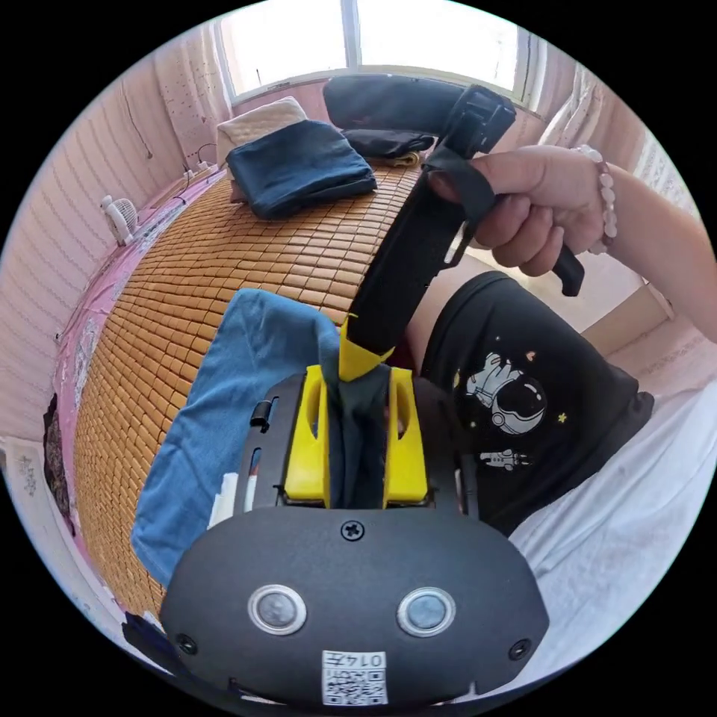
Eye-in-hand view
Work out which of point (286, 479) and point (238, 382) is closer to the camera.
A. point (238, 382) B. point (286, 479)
B. point (286, 479)
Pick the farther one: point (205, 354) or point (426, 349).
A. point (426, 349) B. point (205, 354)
B. point (205, 354)
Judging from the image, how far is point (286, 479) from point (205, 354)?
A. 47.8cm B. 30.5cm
B. 30.5cm
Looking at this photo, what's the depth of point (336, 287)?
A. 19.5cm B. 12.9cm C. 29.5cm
C. 29.5cm
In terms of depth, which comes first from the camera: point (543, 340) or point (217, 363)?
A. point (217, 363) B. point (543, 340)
B. point (543, 340)
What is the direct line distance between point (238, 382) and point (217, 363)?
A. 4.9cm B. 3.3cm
A. 4.9cm
